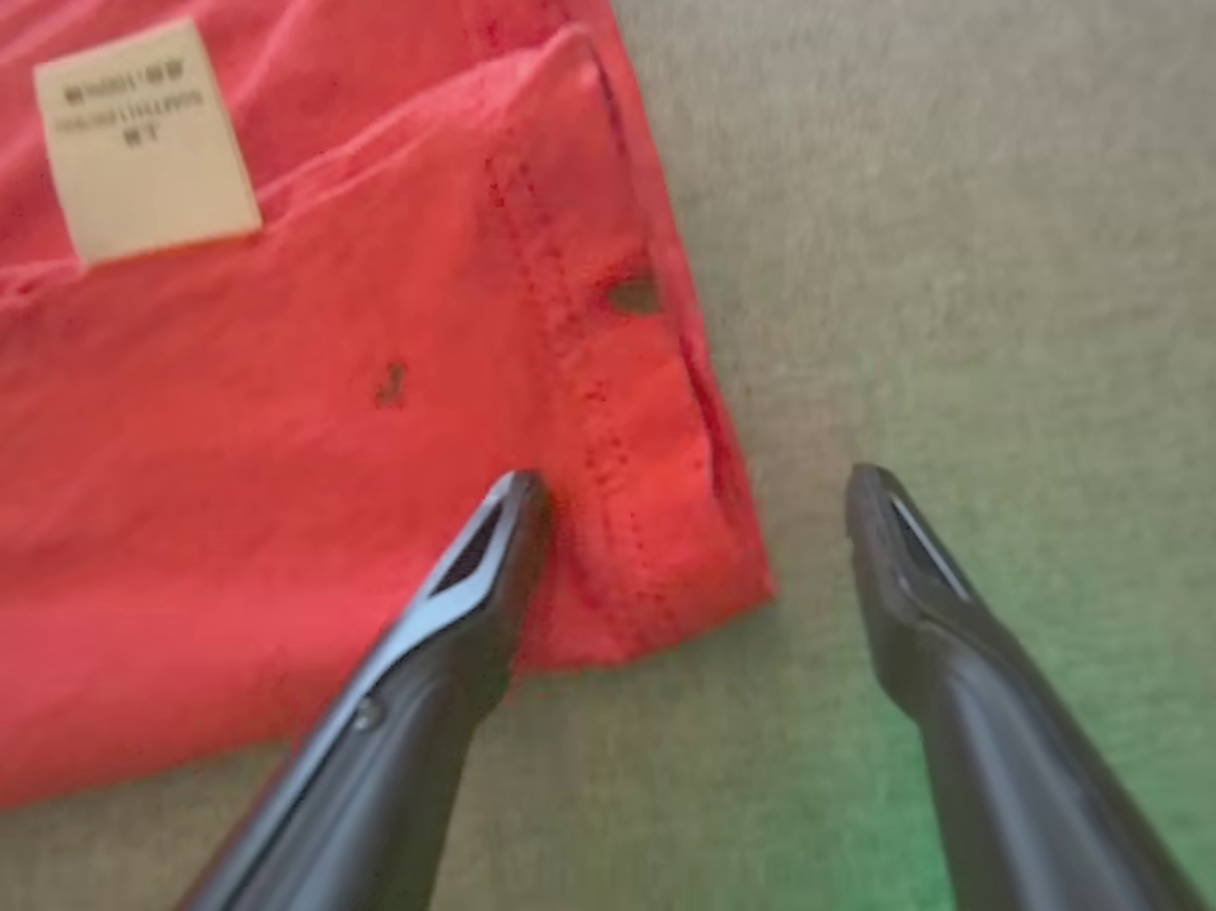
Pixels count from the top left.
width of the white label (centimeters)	3
